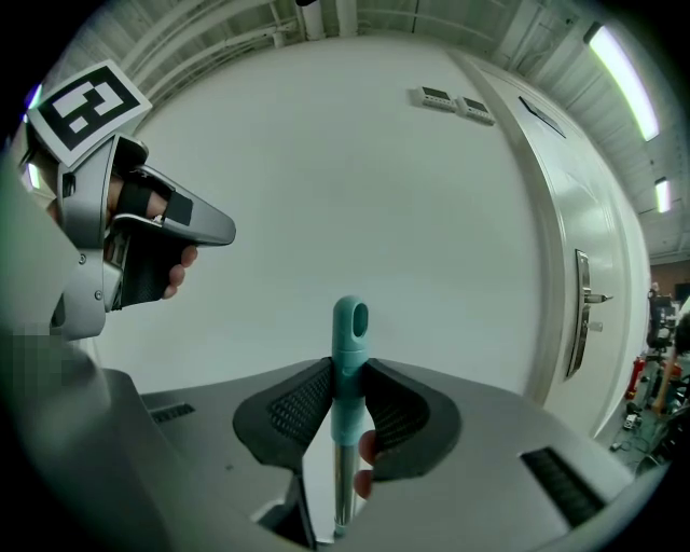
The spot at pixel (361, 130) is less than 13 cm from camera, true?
no
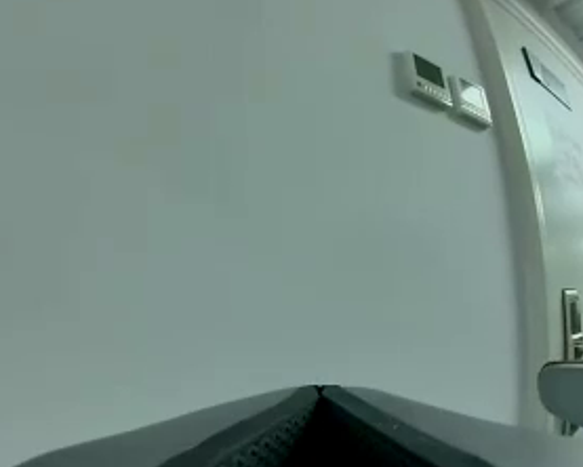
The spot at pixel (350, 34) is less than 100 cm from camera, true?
yes
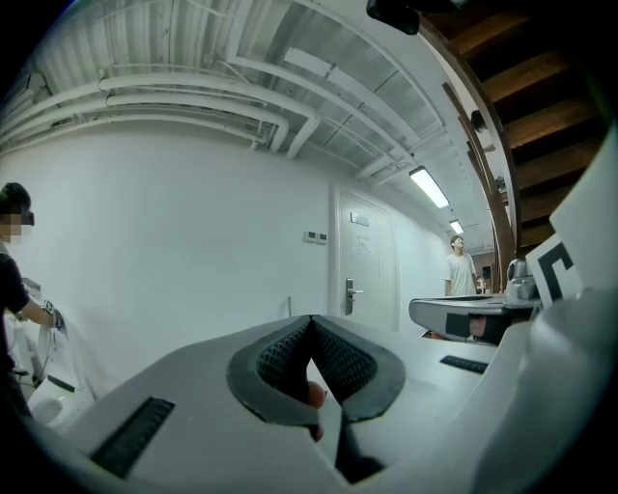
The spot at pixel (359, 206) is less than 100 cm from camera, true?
no
